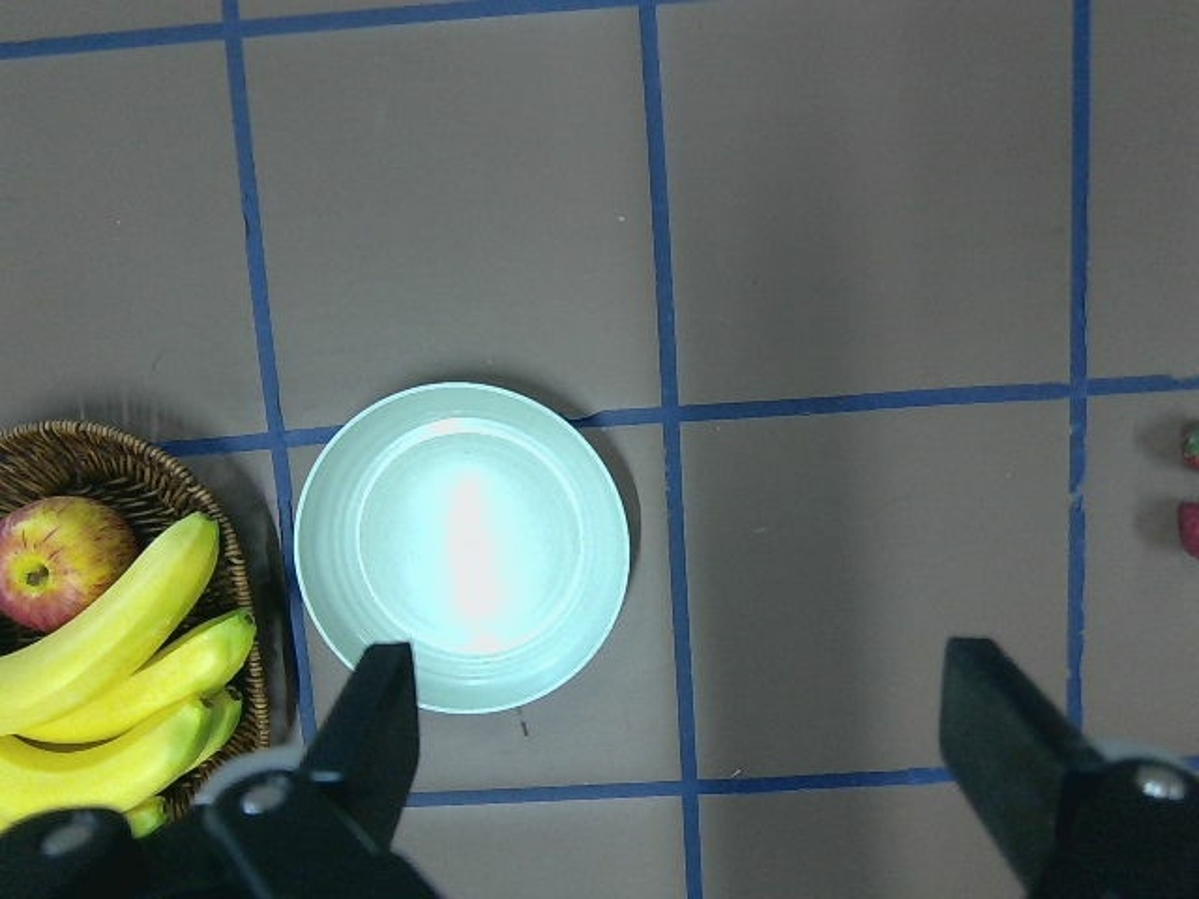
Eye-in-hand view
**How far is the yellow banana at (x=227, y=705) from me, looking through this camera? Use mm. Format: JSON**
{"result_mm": 499}

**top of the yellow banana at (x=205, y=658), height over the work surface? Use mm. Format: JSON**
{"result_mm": 76}

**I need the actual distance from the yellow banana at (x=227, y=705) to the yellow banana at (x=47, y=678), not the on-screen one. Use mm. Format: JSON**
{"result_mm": 91}

